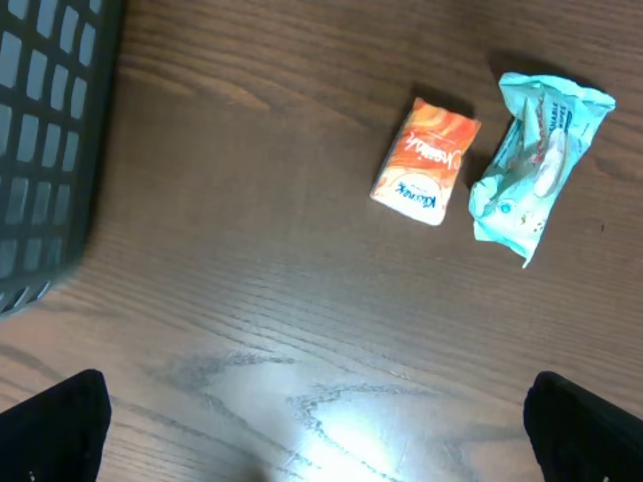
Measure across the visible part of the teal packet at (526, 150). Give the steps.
Physical size ≈ 11.7 cm
Edge pixels: (477, 239), (565, 80)
Size in the image = √((565 − 477)² + (239 − 80)²) = 182 px
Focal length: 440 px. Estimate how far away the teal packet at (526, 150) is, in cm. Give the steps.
Distance from the camera = focal length × physical size ÷ size in the image = 440 × 11.7 ÷ 182 = 28.3 cm
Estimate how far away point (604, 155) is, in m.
0.31
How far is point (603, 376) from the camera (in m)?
0.31
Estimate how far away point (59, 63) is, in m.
0.26
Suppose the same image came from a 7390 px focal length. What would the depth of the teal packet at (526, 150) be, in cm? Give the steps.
Distance from the camera = focal length × physical size ÷ size in the image = 7390 × 11.7 ÷ 182 = 475.1 cm
